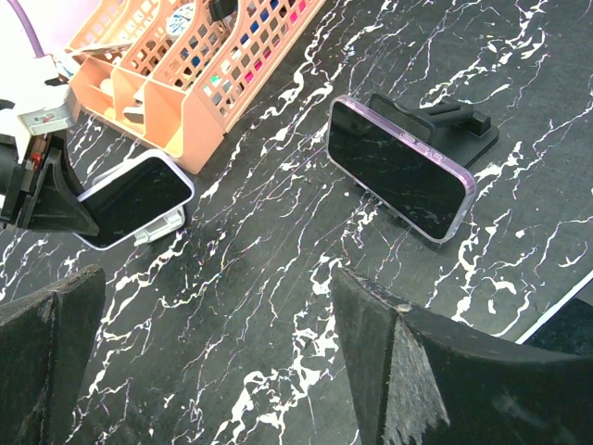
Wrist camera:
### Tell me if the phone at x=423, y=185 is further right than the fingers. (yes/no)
Yes

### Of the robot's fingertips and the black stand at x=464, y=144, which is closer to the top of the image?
The black stand at x=464, y=144

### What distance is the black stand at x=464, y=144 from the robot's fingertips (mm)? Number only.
337

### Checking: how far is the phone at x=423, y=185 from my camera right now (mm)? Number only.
322

